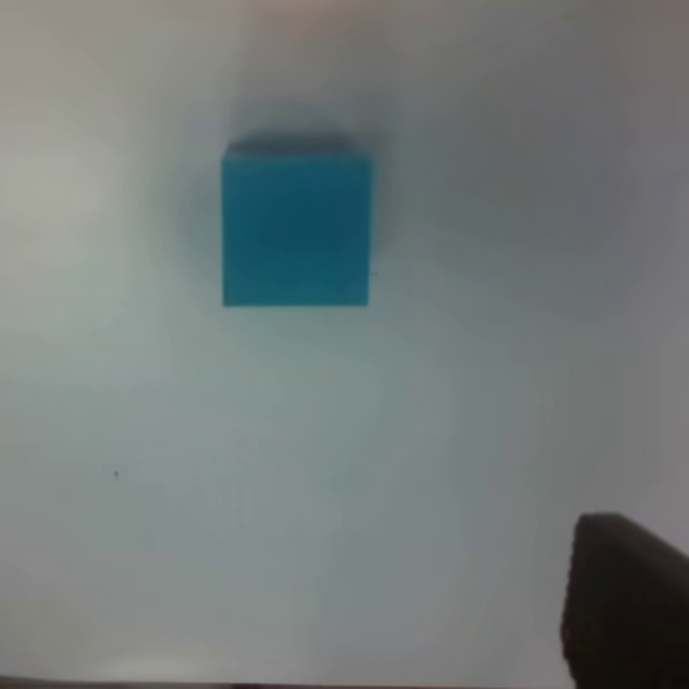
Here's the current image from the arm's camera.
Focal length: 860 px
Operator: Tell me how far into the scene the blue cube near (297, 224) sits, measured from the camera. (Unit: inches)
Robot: I'd say 9.1in.
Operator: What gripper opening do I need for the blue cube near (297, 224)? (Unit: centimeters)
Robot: 3.9cm or so.
